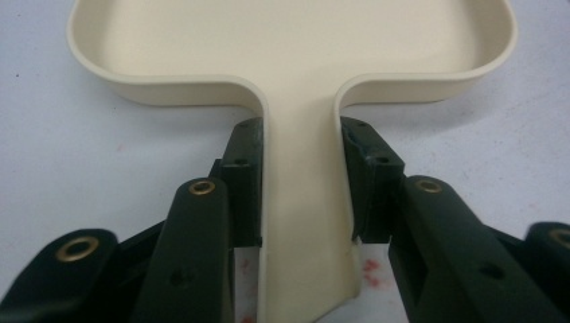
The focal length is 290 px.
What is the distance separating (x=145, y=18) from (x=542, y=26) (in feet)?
0.606

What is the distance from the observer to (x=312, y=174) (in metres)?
0.101

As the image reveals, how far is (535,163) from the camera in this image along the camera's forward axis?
0.365 ft

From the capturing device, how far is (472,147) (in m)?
0.114

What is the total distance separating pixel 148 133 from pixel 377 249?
97 millimetres

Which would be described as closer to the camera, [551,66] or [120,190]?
[120,190]

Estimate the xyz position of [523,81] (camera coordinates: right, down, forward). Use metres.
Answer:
(0.104, -0.035, 0.126)

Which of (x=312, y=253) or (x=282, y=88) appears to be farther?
(x=282, y=88)

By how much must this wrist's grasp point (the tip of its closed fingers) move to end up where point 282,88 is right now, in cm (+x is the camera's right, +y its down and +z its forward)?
(-0.6, -2.4, 0.6)

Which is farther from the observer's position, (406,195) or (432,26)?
(432,26)

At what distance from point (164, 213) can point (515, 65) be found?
0.161 meters

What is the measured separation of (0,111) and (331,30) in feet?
0.475

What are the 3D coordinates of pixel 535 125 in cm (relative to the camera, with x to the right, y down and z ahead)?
(10.2, -1.5, 11.8)

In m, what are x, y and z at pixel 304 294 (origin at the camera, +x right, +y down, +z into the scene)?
(0.006, 0.040, 0.088)

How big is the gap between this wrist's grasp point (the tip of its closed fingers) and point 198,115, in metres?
0.044

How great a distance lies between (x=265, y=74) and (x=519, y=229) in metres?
0.109

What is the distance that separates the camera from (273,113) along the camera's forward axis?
4.29 inches

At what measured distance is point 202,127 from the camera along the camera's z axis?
4.63 inches

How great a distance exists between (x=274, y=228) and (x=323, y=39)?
8.2 centimetres

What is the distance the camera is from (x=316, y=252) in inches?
3.61

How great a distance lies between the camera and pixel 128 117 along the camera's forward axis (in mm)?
121

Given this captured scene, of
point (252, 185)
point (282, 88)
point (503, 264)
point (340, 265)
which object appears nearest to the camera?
point (503, 264)

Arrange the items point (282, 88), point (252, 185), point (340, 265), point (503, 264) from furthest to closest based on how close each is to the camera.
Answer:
point (282, 88)
point (340, 265)
point (252, 185)
point (503, 264)

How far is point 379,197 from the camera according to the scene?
70 millimetres

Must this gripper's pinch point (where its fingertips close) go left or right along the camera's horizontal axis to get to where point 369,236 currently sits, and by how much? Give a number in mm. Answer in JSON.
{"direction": "right", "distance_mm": 17}

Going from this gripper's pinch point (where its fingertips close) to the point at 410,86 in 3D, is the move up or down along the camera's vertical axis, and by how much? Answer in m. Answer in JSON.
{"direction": "up", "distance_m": 0.021}

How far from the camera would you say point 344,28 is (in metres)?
0.128
